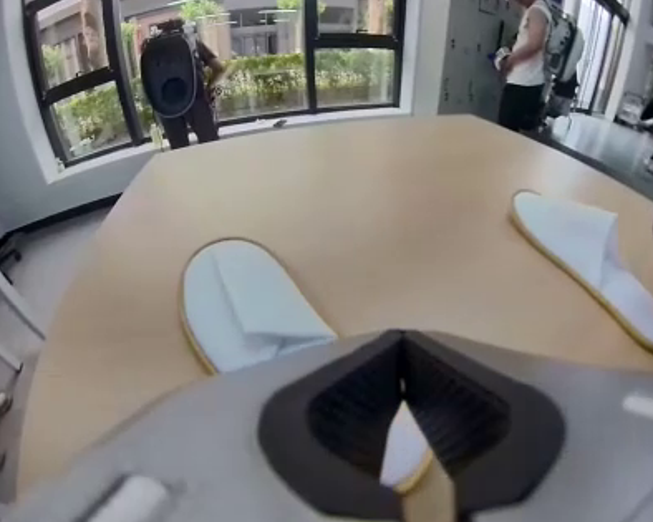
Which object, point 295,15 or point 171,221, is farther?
point 295,15

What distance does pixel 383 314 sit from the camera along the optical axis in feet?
0.665

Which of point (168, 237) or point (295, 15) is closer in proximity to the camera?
point (168, 237)

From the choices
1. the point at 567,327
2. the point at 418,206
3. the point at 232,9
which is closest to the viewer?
the point at 567,327

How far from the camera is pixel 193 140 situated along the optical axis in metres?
1.736

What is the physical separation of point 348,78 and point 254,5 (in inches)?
40.67

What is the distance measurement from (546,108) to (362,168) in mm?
3230

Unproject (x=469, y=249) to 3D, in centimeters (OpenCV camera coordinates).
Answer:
(15.1, -0.8, 23.8)

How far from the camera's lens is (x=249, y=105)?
1923mm

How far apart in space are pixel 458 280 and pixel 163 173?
1.811ft

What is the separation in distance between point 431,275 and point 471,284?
3.8cm

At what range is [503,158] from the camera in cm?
40.0

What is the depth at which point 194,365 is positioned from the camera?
189 mm

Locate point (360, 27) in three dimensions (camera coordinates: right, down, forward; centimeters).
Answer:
(18.5, -198.4, 155.9)

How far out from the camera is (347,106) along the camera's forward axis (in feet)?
6.851

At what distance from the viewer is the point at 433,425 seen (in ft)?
0.290

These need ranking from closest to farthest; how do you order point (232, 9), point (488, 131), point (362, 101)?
point (488, 131), point (232, 9), point (362, 101)

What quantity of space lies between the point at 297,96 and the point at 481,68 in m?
1.633

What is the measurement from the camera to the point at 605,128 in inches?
79.94

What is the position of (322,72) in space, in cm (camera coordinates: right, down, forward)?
(-11.3, -163.6, 182.6)

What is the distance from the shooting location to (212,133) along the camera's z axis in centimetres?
150.4

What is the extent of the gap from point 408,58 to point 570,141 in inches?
78.98
